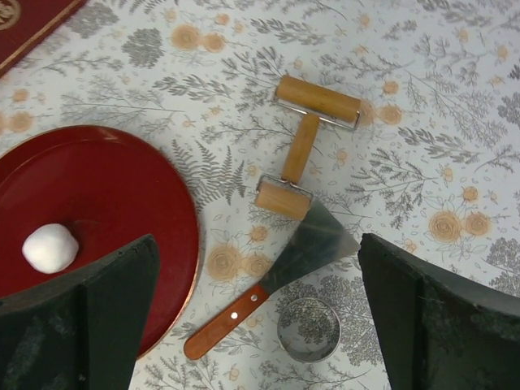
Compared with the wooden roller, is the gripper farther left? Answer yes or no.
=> Yes.
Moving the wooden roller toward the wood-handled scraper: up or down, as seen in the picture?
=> Down.
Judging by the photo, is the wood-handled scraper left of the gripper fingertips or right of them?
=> Right.
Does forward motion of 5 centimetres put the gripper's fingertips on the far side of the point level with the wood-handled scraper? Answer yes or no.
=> No.
